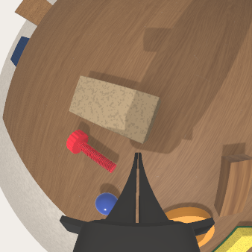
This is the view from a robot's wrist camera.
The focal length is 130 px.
fingertips—the bolt at pixel (79,143) distance?
~0.092 m

fingertips—the box at pixel (115,107) distance?
~0.066 m

